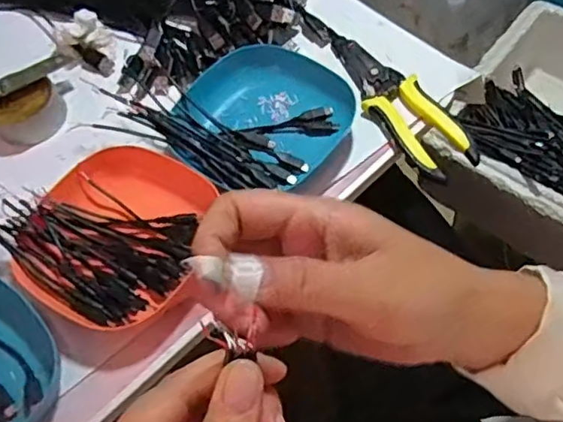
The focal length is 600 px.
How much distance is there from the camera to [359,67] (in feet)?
1.75

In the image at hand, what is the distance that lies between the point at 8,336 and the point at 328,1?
40.5cm

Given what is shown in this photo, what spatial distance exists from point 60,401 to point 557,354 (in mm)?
327

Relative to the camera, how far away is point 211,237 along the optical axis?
0.26m

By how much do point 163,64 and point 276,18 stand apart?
11.2 centimetres

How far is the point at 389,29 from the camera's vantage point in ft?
1.85

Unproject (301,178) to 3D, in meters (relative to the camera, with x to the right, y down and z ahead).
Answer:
(0.020, -0.026, 0.492)

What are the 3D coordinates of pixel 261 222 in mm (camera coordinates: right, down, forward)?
(-7, 5, 267)

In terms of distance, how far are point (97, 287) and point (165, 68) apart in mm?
217

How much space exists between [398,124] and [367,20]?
0.14 m

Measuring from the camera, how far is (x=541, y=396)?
29.4cm

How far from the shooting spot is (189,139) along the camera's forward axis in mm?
499

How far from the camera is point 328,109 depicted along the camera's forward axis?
0.52 m

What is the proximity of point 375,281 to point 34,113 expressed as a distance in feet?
1.34

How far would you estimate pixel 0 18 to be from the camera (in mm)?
666

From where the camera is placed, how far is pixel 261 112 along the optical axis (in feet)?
1.75

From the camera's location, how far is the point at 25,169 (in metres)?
0.54

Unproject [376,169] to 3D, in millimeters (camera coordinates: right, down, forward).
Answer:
(81, -34, 496)
